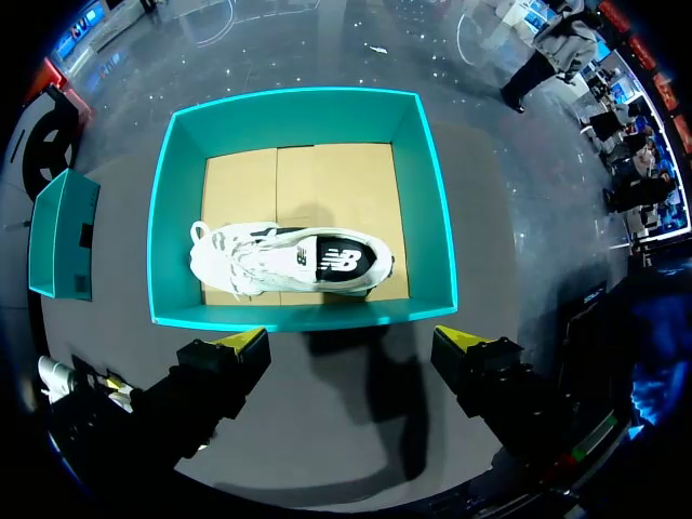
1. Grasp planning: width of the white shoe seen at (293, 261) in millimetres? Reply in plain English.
Somewhere near 76 mm.
